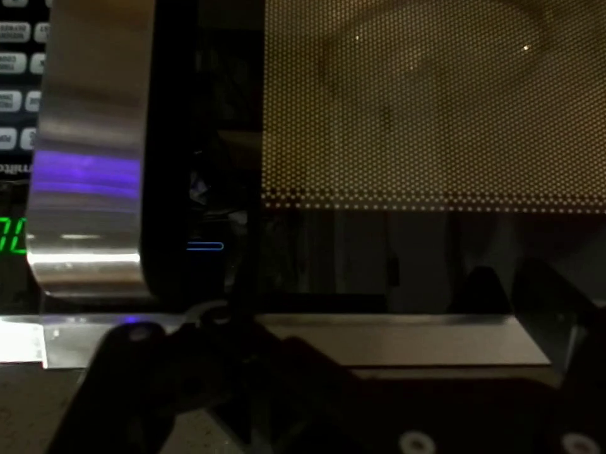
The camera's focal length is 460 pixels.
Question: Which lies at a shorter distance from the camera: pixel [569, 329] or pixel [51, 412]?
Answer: pixel [569, 329]

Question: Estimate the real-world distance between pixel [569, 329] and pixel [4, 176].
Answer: 211 mm

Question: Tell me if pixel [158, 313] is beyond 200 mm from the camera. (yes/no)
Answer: no

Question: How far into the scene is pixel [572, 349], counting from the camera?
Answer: 125 mm

